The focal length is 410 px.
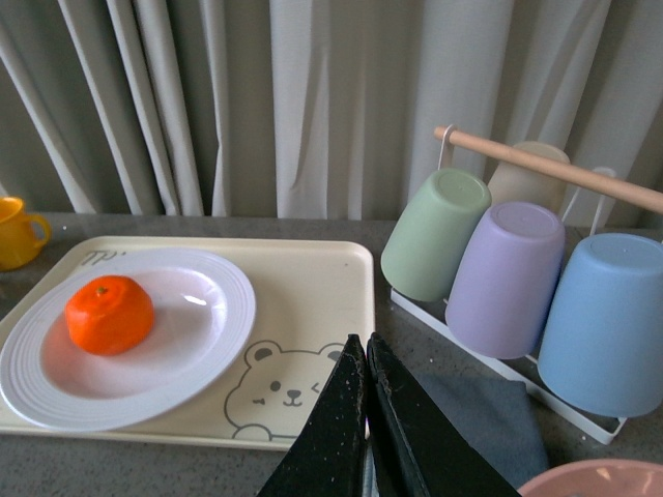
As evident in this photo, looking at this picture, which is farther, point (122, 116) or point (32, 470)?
point (122, 116)

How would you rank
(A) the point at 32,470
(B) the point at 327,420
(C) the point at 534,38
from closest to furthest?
(B) the point at 327,420
(A) the point at 32,470
(C) the point at 534,38

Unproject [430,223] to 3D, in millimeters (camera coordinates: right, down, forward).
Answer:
(77, -24, 325)

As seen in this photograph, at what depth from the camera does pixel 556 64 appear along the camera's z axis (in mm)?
427

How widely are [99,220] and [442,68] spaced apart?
0.510m

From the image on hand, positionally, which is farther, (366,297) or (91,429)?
(366,297)

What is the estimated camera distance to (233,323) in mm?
391

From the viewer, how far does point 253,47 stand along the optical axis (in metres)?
0.472

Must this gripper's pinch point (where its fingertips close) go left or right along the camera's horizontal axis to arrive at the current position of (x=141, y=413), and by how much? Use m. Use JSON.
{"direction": "left", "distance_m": 0.153}

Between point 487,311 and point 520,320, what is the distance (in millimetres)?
23

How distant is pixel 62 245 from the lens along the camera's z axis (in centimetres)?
54.9

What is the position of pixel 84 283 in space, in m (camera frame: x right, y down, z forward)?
(-0.262, 0.032, 0.433)

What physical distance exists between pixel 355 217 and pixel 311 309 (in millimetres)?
196

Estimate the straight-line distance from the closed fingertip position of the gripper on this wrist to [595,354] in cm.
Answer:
22.8

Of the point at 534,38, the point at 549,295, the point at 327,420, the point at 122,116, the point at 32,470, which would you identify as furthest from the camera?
the point at 122,116

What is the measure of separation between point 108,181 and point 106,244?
118 mm

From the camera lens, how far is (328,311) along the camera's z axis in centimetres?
43.7

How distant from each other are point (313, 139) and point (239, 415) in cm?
33.0

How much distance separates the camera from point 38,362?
353 mm

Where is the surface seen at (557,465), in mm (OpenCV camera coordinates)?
(168, 158, 305)

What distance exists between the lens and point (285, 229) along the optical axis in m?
0.575

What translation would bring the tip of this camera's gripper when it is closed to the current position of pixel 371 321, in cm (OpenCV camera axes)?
(3.2, 4.7, 31.9)

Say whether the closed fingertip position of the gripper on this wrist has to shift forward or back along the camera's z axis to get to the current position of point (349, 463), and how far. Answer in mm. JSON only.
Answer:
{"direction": "back", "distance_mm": 39}

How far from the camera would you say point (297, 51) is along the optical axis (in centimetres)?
44.0

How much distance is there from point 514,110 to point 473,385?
31.8 cm

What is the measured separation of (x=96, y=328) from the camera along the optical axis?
0.357 metres

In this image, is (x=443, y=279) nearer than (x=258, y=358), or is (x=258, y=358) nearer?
(x=443, y=279)
